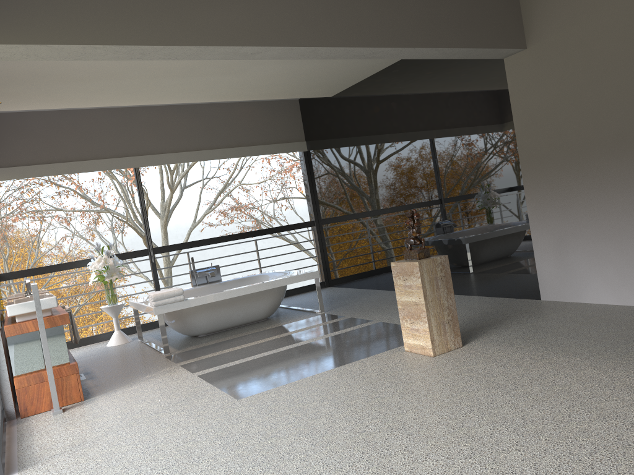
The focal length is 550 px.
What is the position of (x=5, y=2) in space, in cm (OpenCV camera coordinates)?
(-166, -123, 293)

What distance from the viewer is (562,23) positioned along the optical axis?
4.60m

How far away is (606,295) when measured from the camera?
4.64 metres

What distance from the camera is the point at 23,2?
2974mm

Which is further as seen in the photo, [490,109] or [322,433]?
[490,109]

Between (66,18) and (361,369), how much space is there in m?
2.91

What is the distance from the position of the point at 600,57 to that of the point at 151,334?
5.73 meters

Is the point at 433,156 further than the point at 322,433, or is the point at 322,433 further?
the point at 433,156

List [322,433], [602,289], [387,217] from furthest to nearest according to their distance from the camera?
1. [387,217]
2. [602,289]
3. [322,433]

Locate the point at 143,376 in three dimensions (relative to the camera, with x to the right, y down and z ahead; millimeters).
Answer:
(-1522, 1271, 4810)

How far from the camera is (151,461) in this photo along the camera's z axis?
291 centimetres

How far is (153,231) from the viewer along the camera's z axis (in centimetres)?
899

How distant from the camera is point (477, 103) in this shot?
18.1 ft

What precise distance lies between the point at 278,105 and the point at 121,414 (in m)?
5.69

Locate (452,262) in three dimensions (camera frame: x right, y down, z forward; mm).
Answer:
(1528, 345, 6200)

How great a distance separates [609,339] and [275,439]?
234 centimetres

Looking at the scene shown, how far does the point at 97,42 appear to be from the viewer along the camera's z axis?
3146 millimetres

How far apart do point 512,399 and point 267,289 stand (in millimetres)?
3592

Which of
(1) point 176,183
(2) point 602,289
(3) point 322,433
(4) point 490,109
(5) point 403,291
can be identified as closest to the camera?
(3) point 322,433

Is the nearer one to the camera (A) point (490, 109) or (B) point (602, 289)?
(B) point (602, 289)

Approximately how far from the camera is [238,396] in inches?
149

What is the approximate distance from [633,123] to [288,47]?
270cm

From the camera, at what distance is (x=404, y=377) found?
3.60 meters
